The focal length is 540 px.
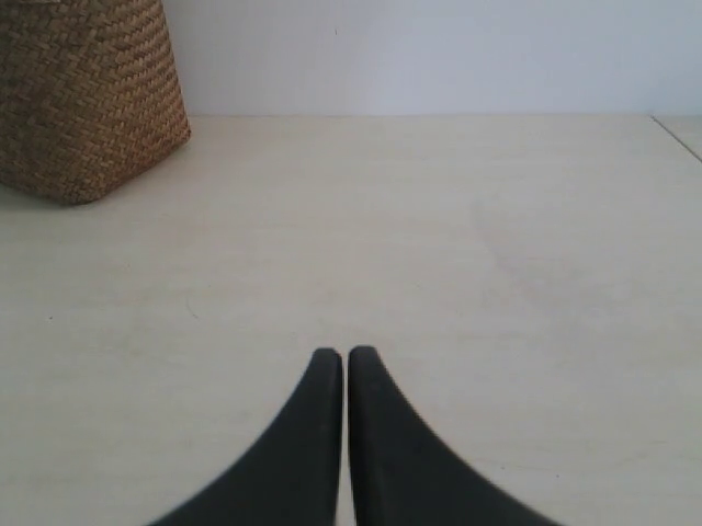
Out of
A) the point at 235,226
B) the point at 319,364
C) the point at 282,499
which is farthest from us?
the point at 235,226

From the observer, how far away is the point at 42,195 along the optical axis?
495 millimetres

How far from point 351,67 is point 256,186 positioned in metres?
0.200

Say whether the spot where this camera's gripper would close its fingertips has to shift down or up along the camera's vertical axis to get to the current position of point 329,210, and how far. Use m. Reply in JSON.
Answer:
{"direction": "up", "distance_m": 0.058}

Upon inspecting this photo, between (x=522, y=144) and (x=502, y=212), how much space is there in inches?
5.88

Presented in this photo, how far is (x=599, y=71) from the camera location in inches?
24.58

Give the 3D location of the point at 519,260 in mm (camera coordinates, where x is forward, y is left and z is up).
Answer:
(429, -135, -16)

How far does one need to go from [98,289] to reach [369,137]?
1.109 feet

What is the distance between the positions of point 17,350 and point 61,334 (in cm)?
2.7

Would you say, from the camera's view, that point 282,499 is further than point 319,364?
No

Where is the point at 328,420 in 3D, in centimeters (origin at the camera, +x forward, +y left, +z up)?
(8.5, 0.3, -2.8)

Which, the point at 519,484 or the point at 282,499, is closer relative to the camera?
the point at 282,499

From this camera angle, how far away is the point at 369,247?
1.459 ft

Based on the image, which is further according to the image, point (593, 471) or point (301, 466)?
point (593, 471)

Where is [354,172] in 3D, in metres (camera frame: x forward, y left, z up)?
(0.549, -0.006, 0.068)

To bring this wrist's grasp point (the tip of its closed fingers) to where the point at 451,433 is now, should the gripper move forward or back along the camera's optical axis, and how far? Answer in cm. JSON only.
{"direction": "forward", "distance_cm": 18.1}

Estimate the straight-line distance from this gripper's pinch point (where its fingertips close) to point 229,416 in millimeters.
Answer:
214

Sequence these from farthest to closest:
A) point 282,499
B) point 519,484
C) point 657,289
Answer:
point 657,289 > point 519,484 > point 282,499

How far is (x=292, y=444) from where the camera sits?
7.7 cm

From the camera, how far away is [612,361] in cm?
34.4

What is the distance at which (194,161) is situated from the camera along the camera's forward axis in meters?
0.570

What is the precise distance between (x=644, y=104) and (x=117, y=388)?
0.637 m

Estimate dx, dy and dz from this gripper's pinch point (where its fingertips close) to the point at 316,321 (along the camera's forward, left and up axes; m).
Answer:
(0.254, 0.022, -0.025)

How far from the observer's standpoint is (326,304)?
38.8 centimetres

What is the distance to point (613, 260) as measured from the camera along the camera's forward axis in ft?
1.406

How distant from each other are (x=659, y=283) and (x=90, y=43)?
18.50 inches

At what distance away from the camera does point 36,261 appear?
1.412ft
